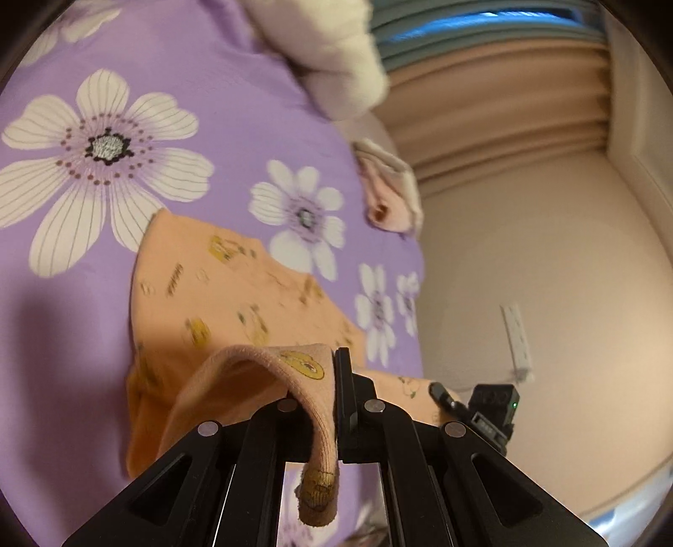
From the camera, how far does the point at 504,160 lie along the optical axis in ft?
4.152

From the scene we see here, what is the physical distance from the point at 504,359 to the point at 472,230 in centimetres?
75.5

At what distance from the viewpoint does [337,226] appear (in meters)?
0.518

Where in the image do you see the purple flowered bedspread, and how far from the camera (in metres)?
[202, 84], 0.248 metres

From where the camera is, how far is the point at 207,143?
0.258 metres

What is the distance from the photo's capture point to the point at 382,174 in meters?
0.616

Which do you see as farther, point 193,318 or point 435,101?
point 435,101

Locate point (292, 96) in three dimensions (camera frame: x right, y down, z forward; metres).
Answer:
(-0.080, -0.357, 0.381)

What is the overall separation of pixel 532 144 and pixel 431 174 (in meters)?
0.764

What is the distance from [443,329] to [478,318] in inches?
7.64

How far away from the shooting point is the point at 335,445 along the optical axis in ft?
0.227

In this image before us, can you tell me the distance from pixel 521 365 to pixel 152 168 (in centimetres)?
139.5

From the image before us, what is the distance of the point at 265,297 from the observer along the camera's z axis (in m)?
0.290

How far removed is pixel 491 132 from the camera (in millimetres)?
1123

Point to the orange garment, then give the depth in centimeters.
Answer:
[234, 295], 24.7 centimeters

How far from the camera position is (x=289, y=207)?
396 mm

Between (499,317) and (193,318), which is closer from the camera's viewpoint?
(193,318)

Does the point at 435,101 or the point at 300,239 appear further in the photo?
the point at 435,101

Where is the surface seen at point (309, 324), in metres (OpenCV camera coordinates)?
(-0.034, 0.048, 0.350)
